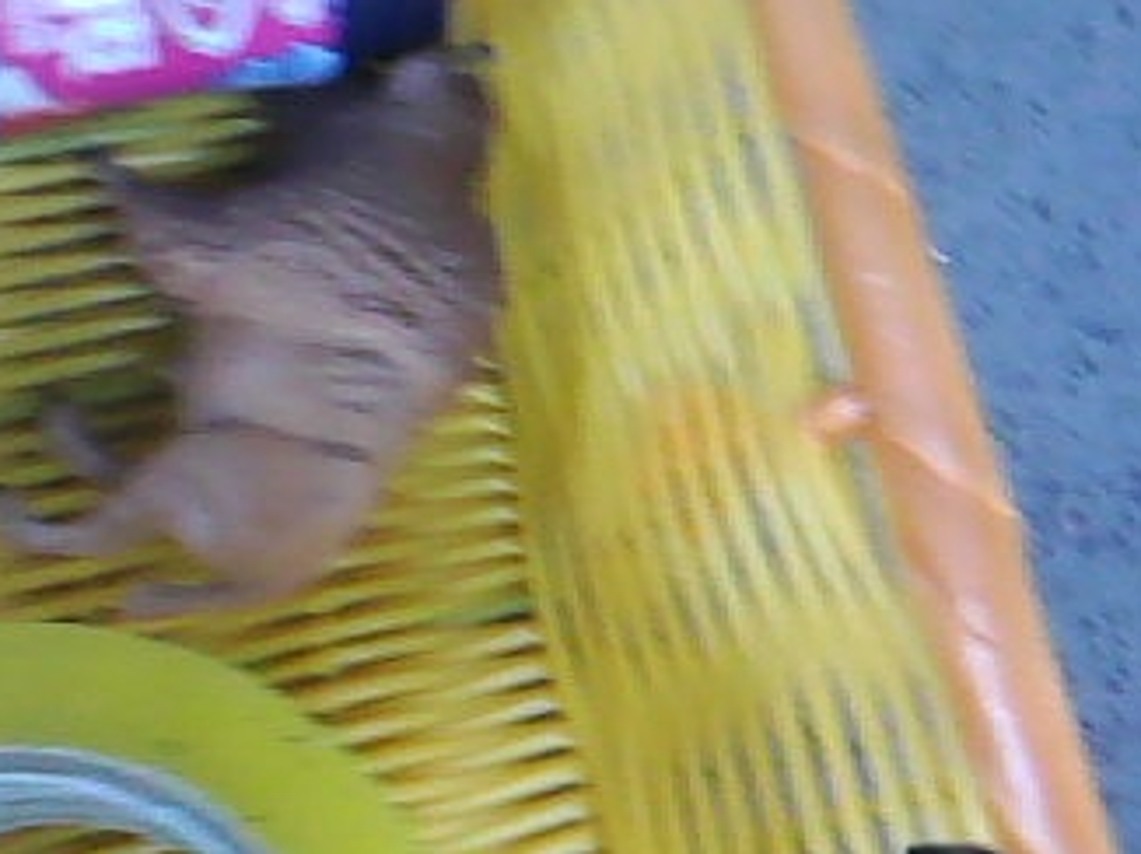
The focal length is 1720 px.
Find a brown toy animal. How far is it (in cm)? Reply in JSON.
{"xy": [334, 281], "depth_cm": 23.8}
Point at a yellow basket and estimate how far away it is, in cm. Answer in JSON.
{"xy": [677, 642], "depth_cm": 23.6}
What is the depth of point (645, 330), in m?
0.242
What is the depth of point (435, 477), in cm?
26.3
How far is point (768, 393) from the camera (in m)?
0.223
